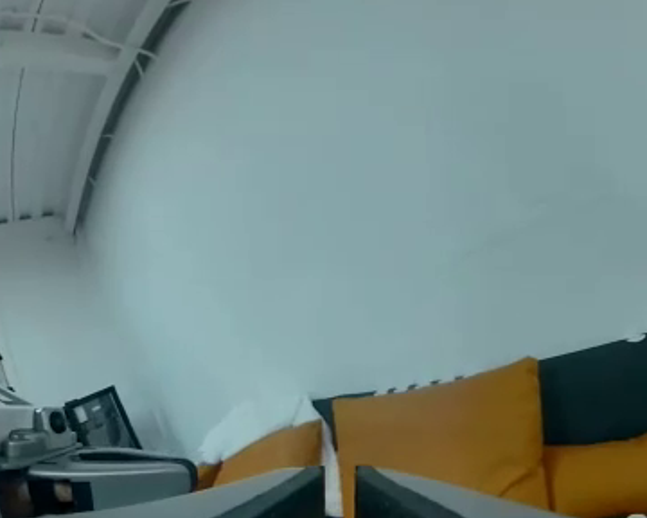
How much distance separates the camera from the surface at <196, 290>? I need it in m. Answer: 1.210 m
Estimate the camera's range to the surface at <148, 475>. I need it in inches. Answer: 4.2 in
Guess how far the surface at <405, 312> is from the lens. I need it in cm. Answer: 68.5 cm
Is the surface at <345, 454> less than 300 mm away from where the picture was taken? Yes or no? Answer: no
